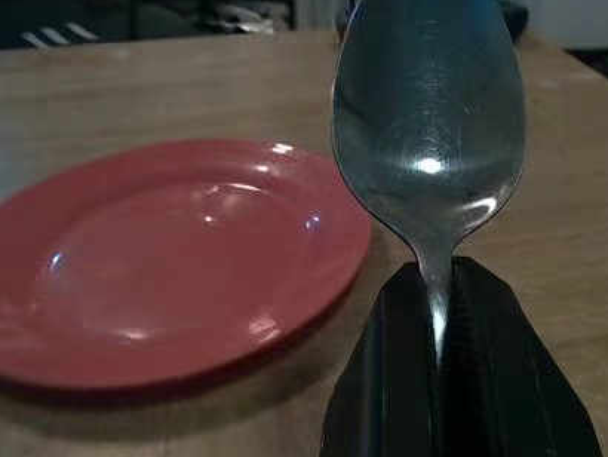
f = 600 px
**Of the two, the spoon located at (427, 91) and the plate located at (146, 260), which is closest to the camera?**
the spoon

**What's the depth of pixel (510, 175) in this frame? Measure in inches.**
4.6in

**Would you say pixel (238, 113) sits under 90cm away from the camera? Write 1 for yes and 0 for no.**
1

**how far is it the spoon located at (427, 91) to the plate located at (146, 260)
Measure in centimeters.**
23.7cm

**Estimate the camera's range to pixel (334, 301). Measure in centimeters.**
28.3cm

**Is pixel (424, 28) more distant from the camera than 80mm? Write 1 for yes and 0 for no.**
1

